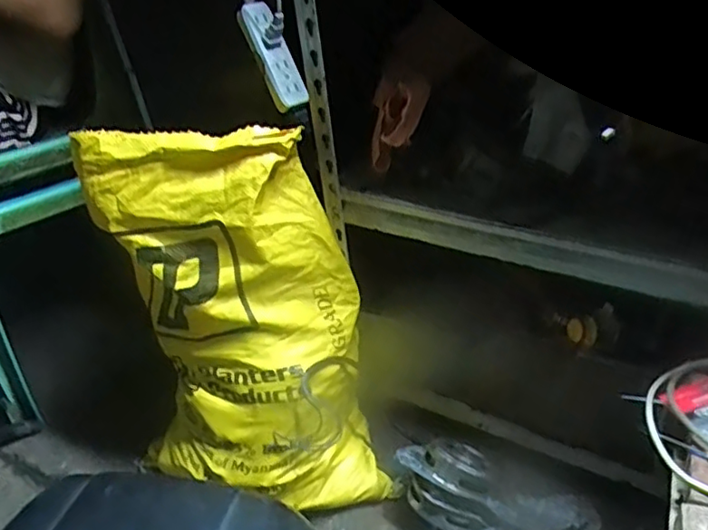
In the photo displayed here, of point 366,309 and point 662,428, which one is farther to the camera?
point 366,309

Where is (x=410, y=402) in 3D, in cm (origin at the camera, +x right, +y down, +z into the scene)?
(9.0, 22.1, 100.8)

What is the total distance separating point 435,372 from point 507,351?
5.13 inches

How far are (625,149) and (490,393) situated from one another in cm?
40.1

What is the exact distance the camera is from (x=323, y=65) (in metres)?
0.806

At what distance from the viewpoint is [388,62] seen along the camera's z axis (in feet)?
2.746

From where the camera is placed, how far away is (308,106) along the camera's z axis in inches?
32.63

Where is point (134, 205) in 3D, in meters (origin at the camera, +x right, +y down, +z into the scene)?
(-0.270, -0.074, 0.770)

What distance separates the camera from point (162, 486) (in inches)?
26.48

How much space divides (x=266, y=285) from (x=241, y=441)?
0.226m

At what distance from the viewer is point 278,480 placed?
866 mm

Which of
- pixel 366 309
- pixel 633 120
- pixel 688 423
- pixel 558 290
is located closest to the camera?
pixel 688 423

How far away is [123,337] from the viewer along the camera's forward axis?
3.514 feet

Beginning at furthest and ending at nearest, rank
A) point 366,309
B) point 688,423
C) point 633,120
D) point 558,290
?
point 366,309
point 558,290
point 633,120
point 688,423

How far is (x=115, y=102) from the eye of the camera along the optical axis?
1.093 metres

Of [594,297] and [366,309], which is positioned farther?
[366,309]

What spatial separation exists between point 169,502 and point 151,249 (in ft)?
1.001

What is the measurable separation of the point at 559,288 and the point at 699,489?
33.3cm

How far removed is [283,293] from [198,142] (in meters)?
0.219

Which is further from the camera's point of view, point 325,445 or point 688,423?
point 325,445

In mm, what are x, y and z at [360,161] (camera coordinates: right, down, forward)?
(9, -142, 867)

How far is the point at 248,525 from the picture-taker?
2.016 ft

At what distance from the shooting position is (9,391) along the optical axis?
1112 mm
